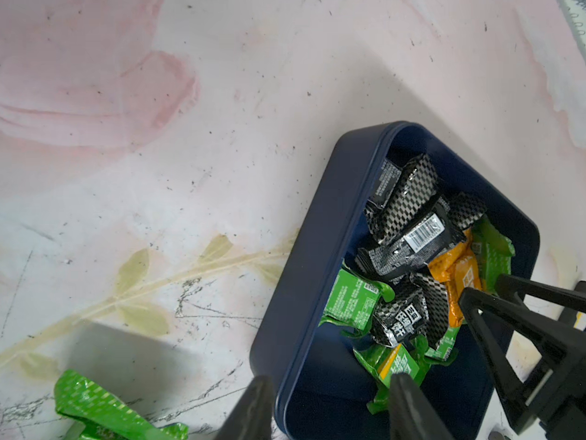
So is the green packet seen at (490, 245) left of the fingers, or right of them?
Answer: Right
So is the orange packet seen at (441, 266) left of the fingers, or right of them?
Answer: Right
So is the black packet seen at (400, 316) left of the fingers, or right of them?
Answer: Right
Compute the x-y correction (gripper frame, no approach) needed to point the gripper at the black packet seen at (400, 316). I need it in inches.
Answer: Right by 2.1 inches, down by 3.5 inches
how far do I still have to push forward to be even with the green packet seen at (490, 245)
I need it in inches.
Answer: Approximately 6.2 inches
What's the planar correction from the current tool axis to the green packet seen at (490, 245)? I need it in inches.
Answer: Right by 5.2 inches, down by 1.9 inches
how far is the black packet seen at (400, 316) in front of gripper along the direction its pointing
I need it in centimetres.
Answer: Approximately 12.2 centimetres
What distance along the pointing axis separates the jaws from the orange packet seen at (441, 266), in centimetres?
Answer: Approximately 14.0 centimetres
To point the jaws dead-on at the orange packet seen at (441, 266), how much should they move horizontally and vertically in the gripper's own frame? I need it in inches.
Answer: Right by 3.4 inches, down by 2.2 inches
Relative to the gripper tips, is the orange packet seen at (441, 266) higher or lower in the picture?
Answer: Higher
